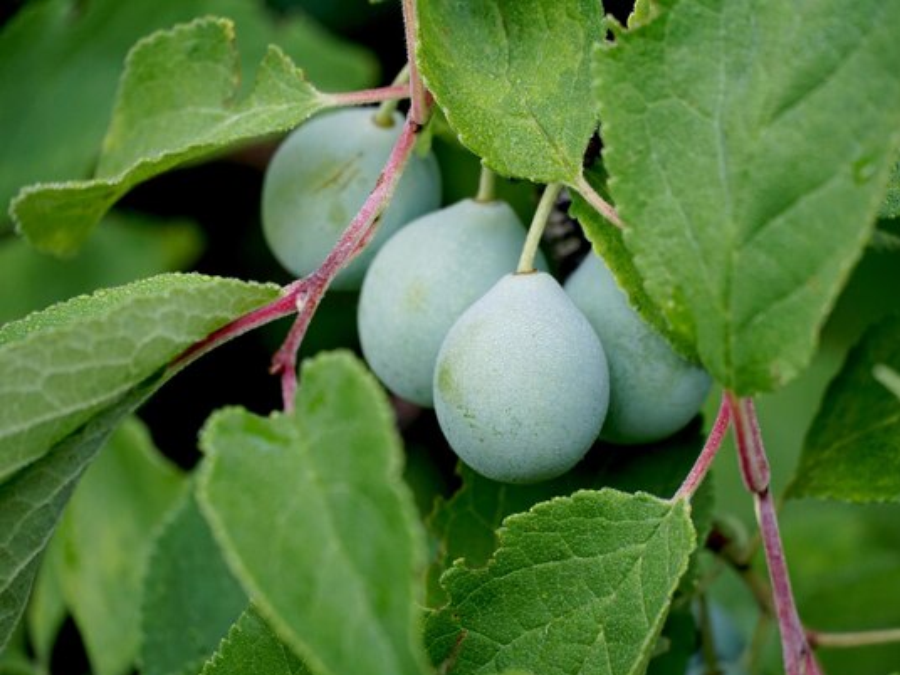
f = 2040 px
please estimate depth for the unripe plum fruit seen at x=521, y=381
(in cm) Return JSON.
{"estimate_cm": 27.0}
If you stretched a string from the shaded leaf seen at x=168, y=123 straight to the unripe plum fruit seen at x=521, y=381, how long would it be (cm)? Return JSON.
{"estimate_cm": 8.3}
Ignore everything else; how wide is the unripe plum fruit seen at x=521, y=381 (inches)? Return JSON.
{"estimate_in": 0.9}
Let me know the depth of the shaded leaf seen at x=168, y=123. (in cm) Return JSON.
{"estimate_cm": 31.8}
